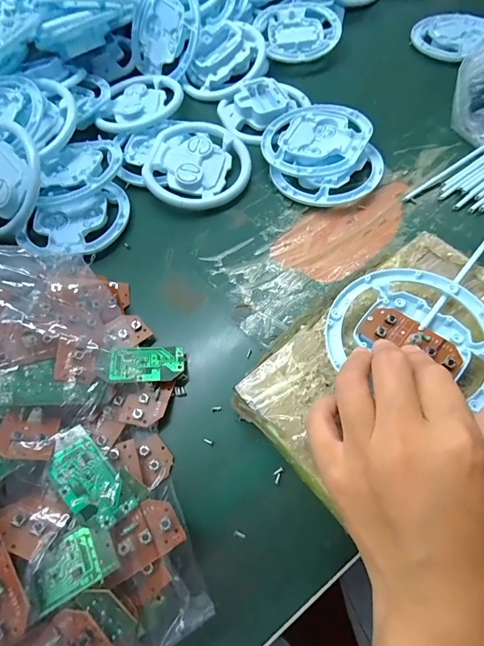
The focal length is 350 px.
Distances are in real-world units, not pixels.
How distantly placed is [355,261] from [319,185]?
0.09 m

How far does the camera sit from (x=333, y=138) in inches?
14.22

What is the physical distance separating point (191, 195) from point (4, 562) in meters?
0.31

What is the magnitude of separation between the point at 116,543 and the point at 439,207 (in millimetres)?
371

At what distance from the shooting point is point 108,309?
272mm

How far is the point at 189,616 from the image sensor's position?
0.572 ft

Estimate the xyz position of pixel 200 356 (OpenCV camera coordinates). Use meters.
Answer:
(-0.032, 0.027, 0.267)

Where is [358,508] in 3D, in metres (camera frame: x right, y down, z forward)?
(0.055, 0.087, 0.157)

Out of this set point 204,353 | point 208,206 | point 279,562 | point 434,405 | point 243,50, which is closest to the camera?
point 434,405

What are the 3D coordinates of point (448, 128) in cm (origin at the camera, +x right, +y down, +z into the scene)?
(22.0, -20.6, 38.8)

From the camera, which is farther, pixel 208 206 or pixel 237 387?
pixel 208 206

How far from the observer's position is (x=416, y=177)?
354 millimetres

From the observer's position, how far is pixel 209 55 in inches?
16.31

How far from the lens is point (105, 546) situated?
0.17 m

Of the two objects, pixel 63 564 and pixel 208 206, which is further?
pixel 208 206

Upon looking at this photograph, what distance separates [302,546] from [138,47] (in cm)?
55.5

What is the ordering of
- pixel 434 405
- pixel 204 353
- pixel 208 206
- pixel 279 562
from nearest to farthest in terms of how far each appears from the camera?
pixel 434 405, pixel 279 562, pixel 204 353, pixel 208 206

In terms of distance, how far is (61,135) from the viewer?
0.36 metres

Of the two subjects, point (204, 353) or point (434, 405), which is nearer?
point (434, 405)

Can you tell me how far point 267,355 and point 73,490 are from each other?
5.67 inches

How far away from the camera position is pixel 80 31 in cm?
38.5

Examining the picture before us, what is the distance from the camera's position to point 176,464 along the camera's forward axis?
22.3 centimetres

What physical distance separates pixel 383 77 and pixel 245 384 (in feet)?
1.45
